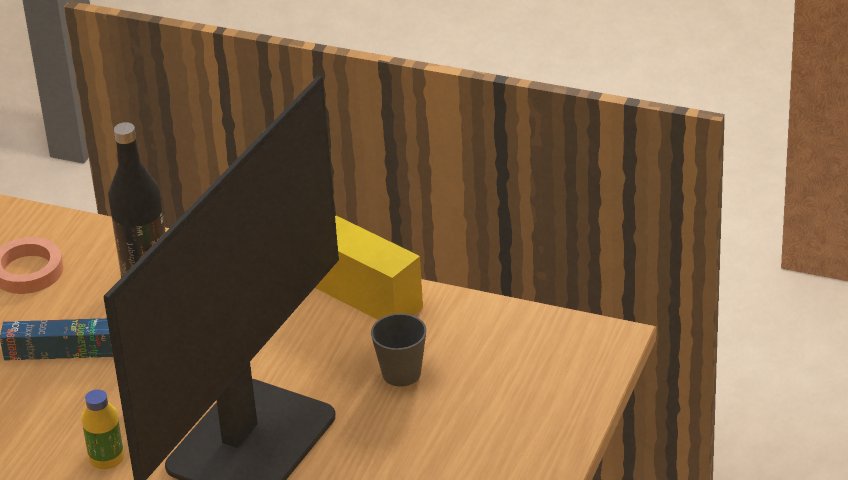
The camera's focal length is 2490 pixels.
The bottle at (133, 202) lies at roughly 365 cm from the camera.
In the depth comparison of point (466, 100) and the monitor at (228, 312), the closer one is the monitor at (228, 312).
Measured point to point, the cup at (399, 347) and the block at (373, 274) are 12 cm apart.
